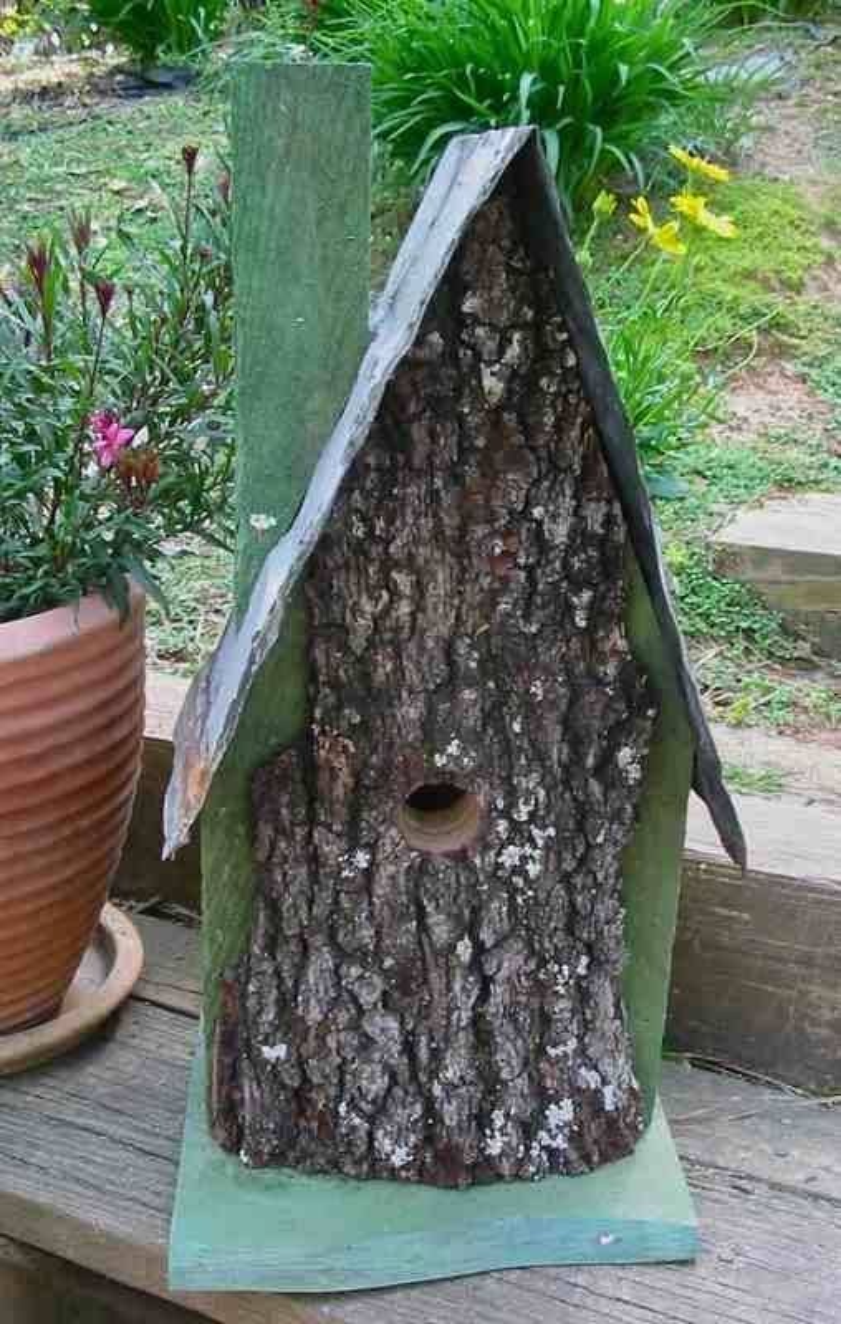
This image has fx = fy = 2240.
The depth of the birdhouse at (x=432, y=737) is 96.2 cm.
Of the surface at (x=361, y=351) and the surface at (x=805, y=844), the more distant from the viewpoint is the surface at (x=805, y=844).
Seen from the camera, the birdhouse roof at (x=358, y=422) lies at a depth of 87.9 cm.
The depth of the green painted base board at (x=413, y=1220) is 100.8 cm.
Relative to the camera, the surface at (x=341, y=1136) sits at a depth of 102.5 cm.
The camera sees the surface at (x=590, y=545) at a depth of 94.2 cm.
